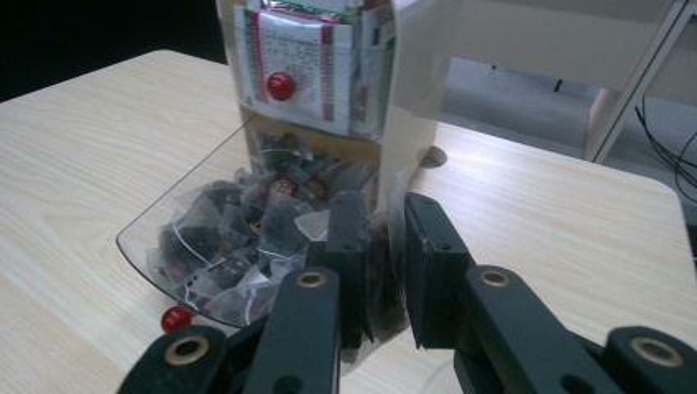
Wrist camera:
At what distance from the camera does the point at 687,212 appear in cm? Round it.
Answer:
133
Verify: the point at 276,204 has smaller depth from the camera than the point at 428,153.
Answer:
yes
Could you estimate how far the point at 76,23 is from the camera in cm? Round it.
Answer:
74
